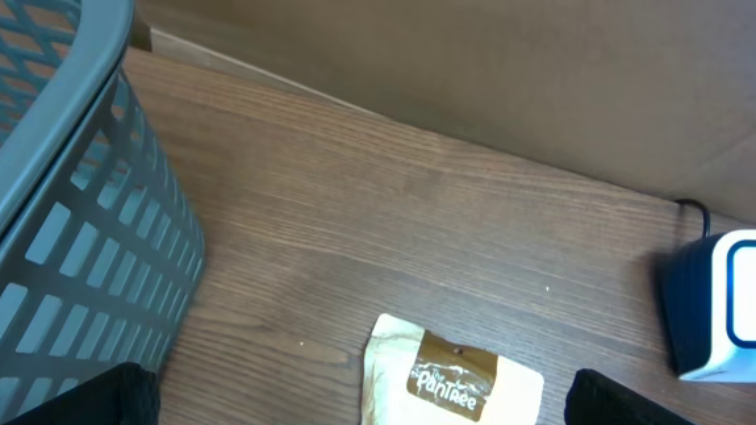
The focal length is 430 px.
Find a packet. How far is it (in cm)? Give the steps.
Pixel: (451, 396)
Endpoints: (363, 393), (535, 421)
Size in pixels = sqrt((535 - 363)^2 + (421 - 393)^2) = 174 px
Physical size: about 14.8 cm
Depth = focal length * physical size / size in pixels = 430 * 14.8 / 174 = 36.6 cm
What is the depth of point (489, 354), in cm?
38.4
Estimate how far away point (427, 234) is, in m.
0.433
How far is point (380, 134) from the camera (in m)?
0.473
